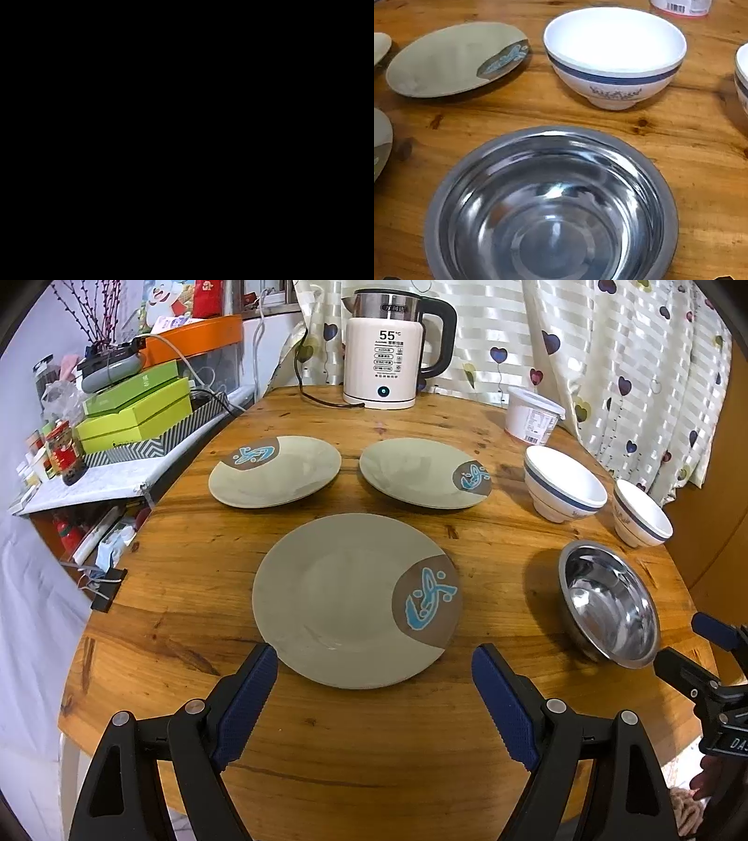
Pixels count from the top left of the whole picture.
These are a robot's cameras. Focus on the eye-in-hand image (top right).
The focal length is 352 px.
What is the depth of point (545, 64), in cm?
34.0
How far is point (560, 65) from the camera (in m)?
0.242
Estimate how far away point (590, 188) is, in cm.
21.4
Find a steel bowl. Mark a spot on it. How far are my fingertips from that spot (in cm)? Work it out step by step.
Where the fingertips would meet: pixel (558, 275), depth ≈ 12.9 cm
Steel bowl: pixel (550, 231), depth ≈ 20.8 cm
Forward = object depth - fingertip depth = 20.8 - 12.9 = 7.9 cm
Right of the fingertips ≈ -0.4 cm
Down from the fingertips ≈ -0.5 cm
Straight-line distance = √(forward² + right² + down²) = √(7.9² + (-0.4)² + (-0.5)²) = 7.9 cm
